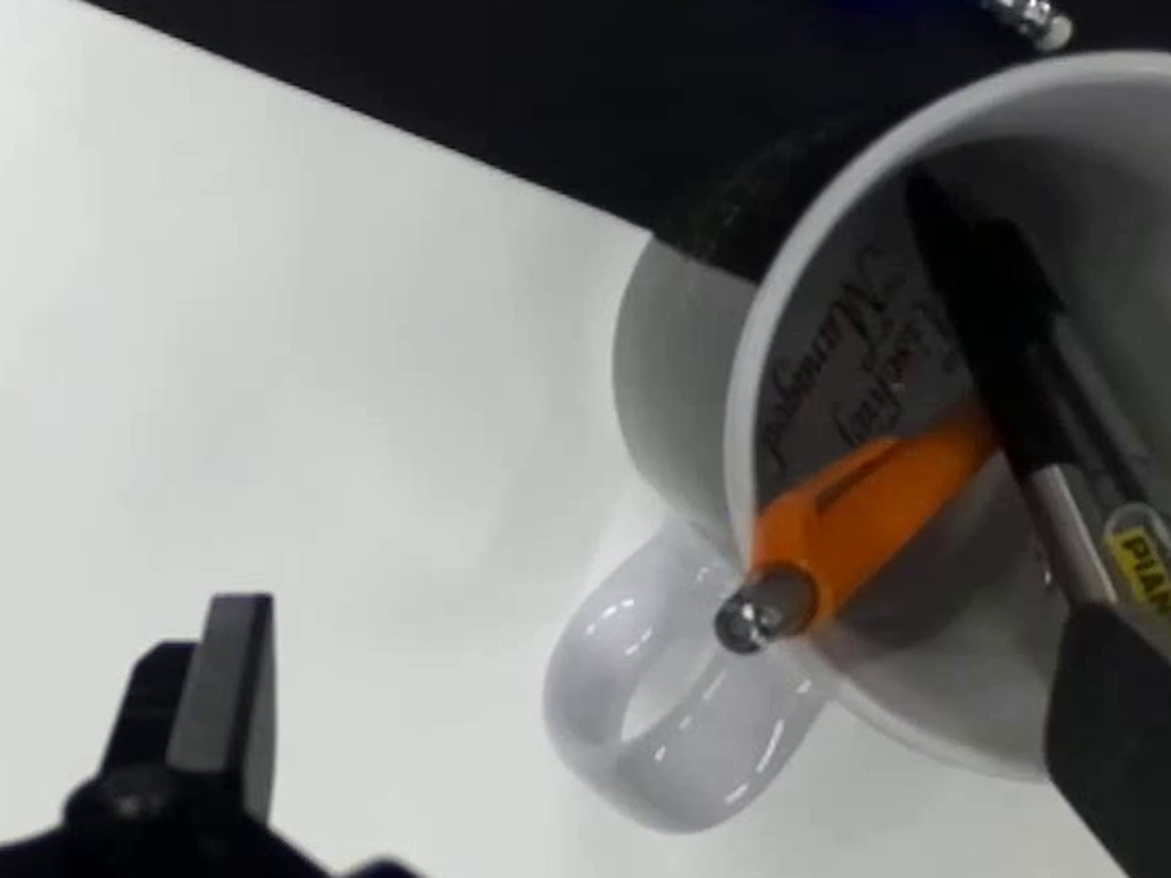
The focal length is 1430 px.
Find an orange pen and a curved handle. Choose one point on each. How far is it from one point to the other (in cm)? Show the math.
Orange pen: pixel (850, 517), depth ≈ 17.6 cm
Curved handle: pixel (682, 720), depth ≈ 19.5 cm
Difference in the image plane ≈ 3.3 cm
Depth difference = 19.5 − 17.6 = 1.9 cm
Total distance = √(difference in the image plane² + depth difference²) = √(3.3² + 1.9²) = 3.8 cm
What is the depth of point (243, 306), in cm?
26.7
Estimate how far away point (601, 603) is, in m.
0.26
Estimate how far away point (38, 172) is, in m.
0.26
